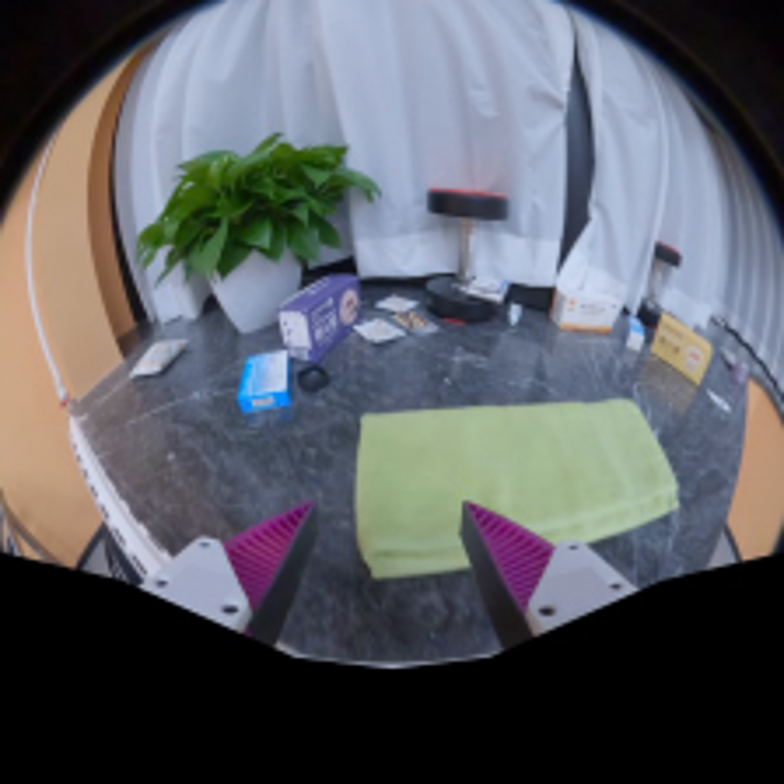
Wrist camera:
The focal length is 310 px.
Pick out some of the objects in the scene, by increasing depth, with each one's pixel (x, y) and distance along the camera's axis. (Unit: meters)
green towel: [596, 470]; 0.273 m
potted green plant: [250, 225]; 0.402 m
blue box: [264, 383]; 0.410 m
black round object: [313, 376]; 0.455 m
black round object: [442, 201]; 0.468 m
purple box: [327, 309]; 0.486 m
white packet: [159, 355]; 0.505 m
white packet: [376, 330]; 0.563 m
white orange box: [572, 309]; 0.566 m
black round object: [446, 299]; 0.581 m
white packet: [397, 306]; 0.653 m

